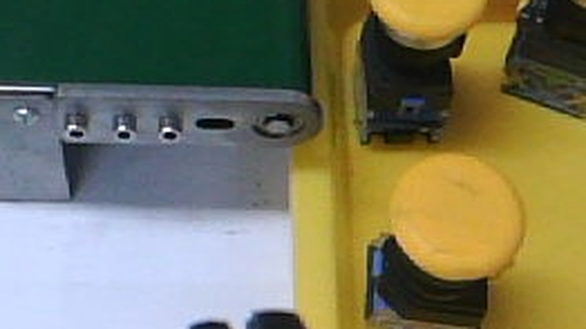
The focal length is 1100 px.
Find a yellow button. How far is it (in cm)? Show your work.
Position in the image: (457, 213)
Endpoints: (390, 218), (522, 218)
Span in the image = 522 - 390 = 132 px
Actual span ~ 3.6 cm
Distance = focal length * actual span / span in the image = 1100 * 3.6 / 132 = 30.0 cm
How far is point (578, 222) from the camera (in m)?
0.387
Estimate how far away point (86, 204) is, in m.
0.385
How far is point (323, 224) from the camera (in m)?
0.354
